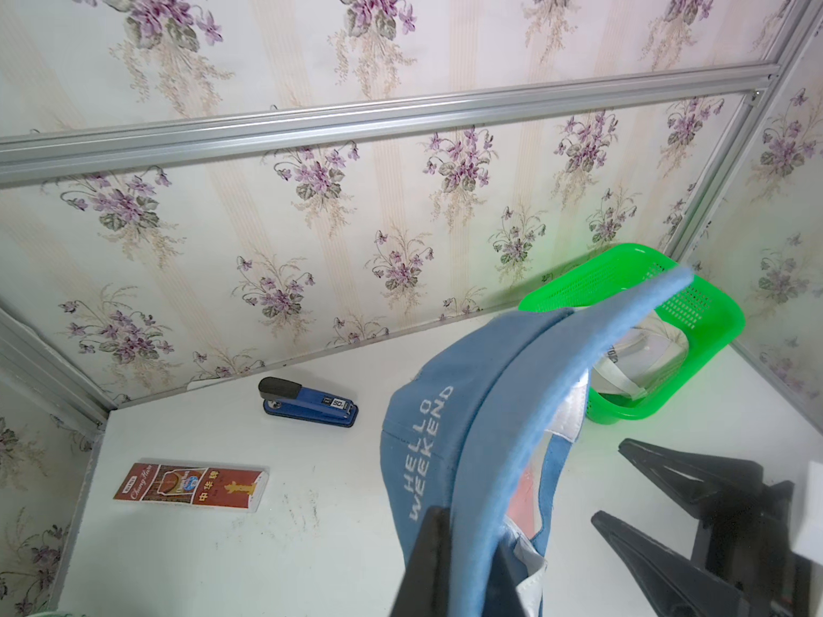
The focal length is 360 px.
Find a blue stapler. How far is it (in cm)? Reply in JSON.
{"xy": [308, 401], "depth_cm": 56.7}
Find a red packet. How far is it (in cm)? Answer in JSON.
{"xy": [192, 484], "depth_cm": 51.1}
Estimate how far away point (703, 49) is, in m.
0.58
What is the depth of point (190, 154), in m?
0.40
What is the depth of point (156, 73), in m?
0.38
